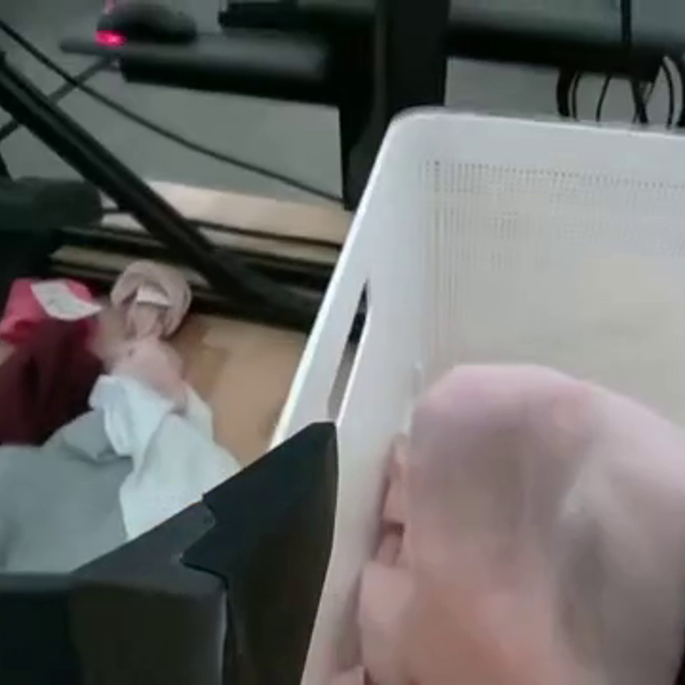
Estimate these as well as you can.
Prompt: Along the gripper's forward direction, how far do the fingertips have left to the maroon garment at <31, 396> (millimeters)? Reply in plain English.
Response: Along the gripper's pointing direction, the maroon garment at <31, 396> lies ahead of the fingertips by 272 millimeters.

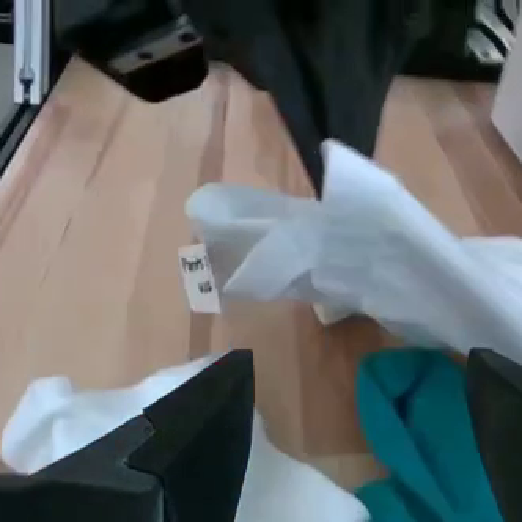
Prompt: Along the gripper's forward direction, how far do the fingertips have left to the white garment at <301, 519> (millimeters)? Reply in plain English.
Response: Along the gripper's pointing direction, the white garment at <301, 519> lies ahead of the fingertips by 43 millimeters.

